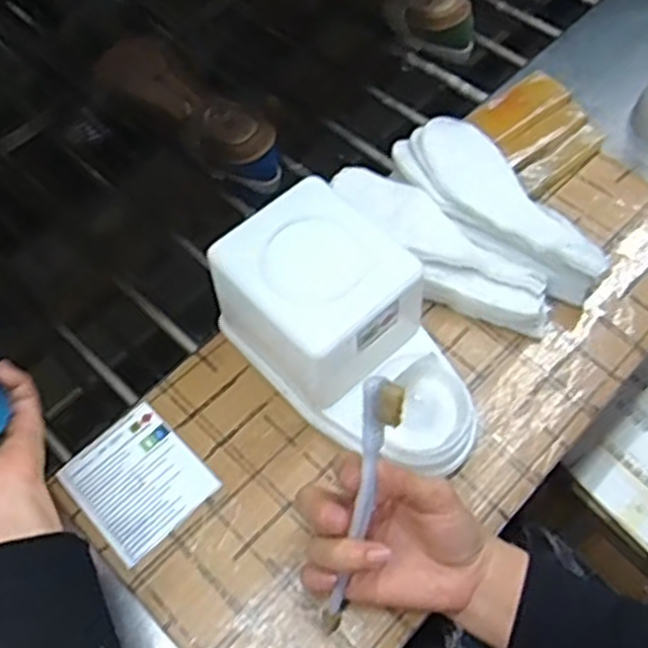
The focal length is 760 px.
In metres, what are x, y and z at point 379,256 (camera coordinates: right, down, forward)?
(0.034, -0.042, 0.468)

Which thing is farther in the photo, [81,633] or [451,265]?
[451,265]

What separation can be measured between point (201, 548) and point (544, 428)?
241 millimetres

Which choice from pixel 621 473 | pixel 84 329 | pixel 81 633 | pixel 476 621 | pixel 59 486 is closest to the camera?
pixel 81 633

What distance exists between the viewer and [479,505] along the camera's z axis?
501 mm

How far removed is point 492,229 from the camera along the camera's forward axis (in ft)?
1.88

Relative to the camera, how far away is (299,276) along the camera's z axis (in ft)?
1.51

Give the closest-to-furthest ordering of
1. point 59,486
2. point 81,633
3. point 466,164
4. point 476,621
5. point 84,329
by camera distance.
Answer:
point 81,633
point 476,621
point 59,486
point 466,164
point 84,329

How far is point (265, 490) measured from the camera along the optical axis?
1.665ft

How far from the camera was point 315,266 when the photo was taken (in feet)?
1.52

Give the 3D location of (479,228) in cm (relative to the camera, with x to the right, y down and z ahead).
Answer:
(11.8, -7.3, 57.5)

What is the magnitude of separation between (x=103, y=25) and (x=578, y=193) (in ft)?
2.13

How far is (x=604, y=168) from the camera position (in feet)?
2.10

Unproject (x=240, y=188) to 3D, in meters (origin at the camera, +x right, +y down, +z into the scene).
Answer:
(-0.080, -0.129, 0.708)

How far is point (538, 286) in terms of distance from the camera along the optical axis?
0.55 metres

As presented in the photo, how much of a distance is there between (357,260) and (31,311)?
24.78 inches

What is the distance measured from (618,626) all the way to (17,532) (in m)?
0.35

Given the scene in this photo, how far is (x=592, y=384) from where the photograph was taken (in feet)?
1.77

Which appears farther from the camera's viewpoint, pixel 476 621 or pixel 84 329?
pixel 84 329

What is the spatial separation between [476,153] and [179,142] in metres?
0.28

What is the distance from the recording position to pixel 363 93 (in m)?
0.76

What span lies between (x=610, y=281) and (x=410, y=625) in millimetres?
292
